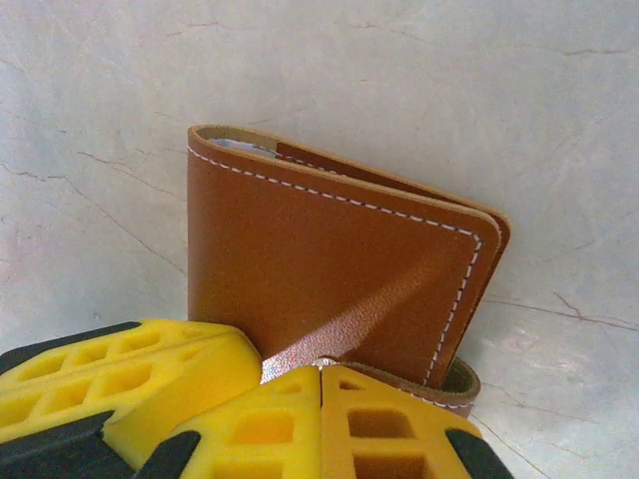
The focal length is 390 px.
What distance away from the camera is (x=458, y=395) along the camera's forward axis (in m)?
0.09

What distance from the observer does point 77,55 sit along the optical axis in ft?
0.39

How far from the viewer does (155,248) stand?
5.39 inches

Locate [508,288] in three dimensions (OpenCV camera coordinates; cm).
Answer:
(4.5, 1.1, 9.0)

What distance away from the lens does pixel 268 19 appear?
91mm

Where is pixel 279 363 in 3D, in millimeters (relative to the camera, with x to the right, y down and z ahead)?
(-10, 33, 105)

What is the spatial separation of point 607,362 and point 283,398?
7.3 cm

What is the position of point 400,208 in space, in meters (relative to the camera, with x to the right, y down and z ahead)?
(0.016, -0.006, 0.074)

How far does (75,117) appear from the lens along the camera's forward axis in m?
0.13

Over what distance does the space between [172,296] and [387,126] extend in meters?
0.10

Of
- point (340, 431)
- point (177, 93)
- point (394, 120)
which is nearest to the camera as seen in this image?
point (340, 431)

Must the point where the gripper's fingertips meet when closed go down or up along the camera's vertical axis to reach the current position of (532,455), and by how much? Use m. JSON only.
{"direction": "down", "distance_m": 0.022}

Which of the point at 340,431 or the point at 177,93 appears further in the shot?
the point at 177,93

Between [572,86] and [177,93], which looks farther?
[177,93]

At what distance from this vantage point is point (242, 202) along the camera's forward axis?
0.09 meters

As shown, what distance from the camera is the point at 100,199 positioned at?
140 mm

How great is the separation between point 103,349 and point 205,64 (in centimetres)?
8.2

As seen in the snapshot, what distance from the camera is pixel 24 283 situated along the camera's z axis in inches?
7.29

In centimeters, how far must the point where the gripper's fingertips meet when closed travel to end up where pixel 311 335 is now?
1.2

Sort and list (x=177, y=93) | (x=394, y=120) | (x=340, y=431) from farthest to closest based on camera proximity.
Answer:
(x=177, y=93)
(x=394, y=120)
(x=340, y=431)

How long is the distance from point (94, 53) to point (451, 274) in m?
0.12

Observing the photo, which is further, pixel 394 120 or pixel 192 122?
pixel 192 122

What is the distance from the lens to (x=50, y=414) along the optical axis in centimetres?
8.2

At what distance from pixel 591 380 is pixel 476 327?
27 mm

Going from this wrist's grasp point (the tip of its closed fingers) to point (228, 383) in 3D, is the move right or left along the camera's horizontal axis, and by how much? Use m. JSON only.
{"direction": "left", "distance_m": 0.023}

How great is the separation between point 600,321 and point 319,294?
6.1cm

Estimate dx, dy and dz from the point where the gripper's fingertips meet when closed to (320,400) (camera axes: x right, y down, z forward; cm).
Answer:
(0.0, -0.5, -2.0)
